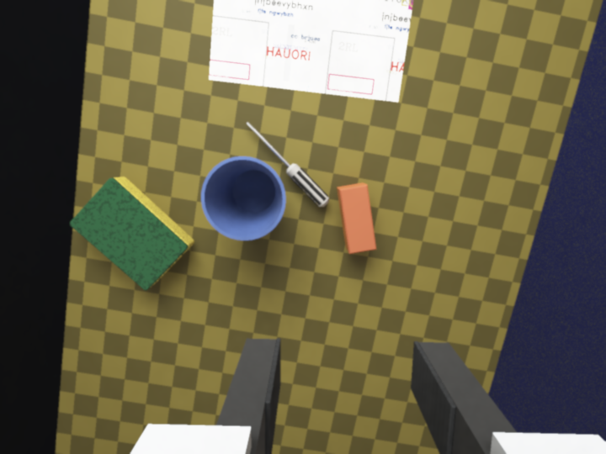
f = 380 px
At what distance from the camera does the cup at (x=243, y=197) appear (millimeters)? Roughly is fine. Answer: The depth is 439 mm.
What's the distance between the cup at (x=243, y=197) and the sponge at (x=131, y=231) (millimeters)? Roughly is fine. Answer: Around 126 mm.
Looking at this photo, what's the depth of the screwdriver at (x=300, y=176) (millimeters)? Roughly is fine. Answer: About 424 mm.
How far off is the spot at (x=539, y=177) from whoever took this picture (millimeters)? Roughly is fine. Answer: The camera is 442 mm from the spot at (x=539, y=177).
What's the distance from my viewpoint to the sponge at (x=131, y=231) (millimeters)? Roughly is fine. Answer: Approximately 415 mm.
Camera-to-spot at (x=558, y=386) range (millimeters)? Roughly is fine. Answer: Approximately 1533 mm.
